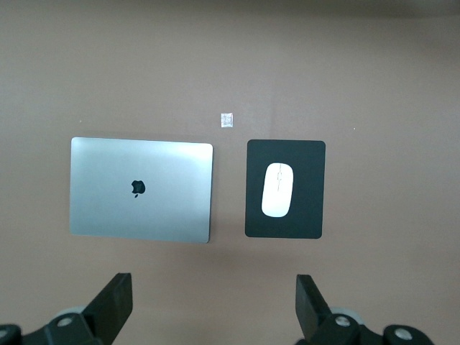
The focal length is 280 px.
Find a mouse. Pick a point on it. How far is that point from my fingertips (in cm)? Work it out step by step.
Where the fingertips would meet: at (214, 280), depth ~ 16.4 cm
Mouse: at (277, 194), depth ~ 58.8 cm
Forward = object depth - fingertip depth = 58.8 - 16.4 = 42.4 cm
Right of the fingertips ~ 10.5 cm
Down from the fingertips ~ -2.3 cm
Straight-line distance = sqrt(forward**2 + right**2 + down**2) = sqrt(42.4**2 + 10.5**2 + (-2.3)**2) = 43.7 cm
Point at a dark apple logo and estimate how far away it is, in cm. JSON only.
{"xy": [138, 185], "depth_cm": 58.9}
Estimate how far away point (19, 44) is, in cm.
59.0
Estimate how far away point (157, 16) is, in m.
0.575
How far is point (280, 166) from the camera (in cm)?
58.4
